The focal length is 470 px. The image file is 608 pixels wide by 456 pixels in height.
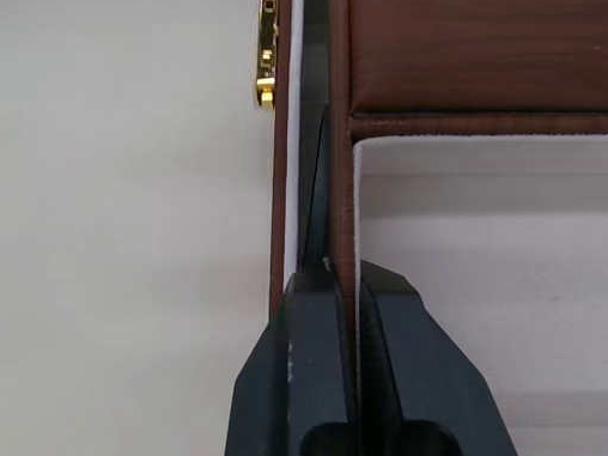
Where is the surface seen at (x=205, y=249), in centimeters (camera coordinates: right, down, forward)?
(-3.4, 0.8, 16.4)

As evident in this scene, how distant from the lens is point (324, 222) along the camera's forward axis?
9.3cm

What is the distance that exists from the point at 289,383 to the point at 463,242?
0.219 ft

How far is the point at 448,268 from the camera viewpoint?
112 mm

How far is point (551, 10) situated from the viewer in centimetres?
8.9

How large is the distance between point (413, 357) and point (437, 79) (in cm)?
5.2

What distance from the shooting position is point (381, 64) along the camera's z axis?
0.088m

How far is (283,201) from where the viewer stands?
10.0cm

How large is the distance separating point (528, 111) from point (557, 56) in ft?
0.038

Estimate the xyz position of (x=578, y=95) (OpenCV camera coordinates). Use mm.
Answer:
(52, -25, 88)

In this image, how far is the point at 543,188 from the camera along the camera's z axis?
0.368 feet

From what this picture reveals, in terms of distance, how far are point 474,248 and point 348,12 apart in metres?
0.060

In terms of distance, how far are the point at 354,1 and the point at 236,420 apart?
0.077 metres

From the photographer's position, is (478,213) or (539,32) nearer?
(539,32)

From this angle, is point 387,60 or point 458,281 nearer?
point 387,60

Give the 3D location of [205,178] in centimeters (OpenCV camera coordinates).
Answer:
(-3.5, -1.7, 16.8)

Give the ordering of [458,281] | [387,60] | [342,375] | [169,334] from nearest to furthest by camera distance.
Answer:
[342,375] → [387,60] → [458,281] → [169,334]

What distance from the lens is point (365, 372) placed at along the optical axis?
0.072 meters

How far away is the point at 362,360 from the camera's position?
0.241 feet

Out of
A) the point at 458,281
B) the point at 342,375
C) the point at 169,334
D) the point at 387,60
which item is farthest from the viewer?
the point at 169,334

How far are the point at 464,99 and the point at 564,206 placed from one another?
46 millimetres

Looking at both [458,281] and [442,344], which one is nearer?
[442,344]

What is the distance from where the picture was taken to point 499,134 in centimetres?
9.0
